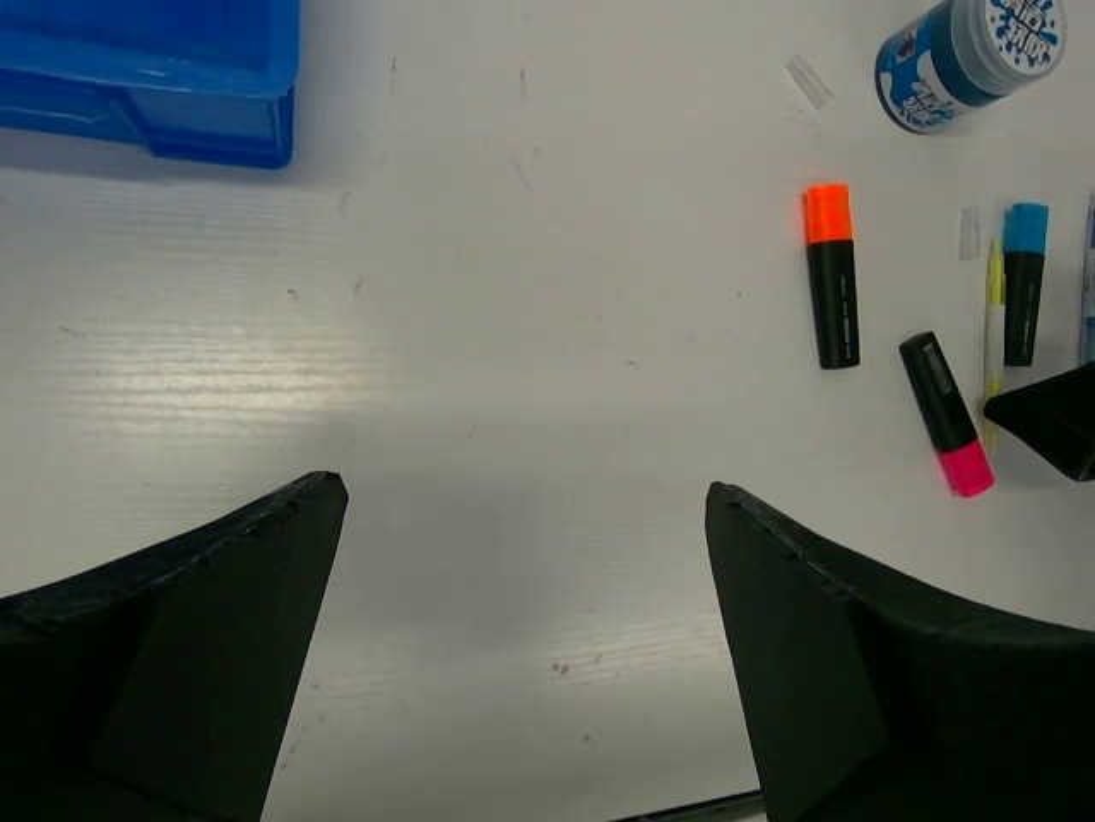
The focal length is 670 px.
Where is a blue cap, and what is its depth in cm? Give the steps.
Pixel: (1029, 218)
Edges: (1026, 202), (1026, 250)
Size in the image = 250 − 202 = 48 px
Actual size ≈ 3.1 cm
Depth = focal length × actual size / size in the image = 670 × 3.1 / 48 = 43.3 cm
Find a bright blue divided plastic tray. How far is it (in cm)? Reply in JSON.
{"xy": [183, 77], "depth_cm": 21.3}
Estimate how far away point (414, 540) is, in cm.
31.6
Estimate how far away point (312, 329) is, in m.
0.302
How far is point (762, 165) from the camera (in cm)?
38.0
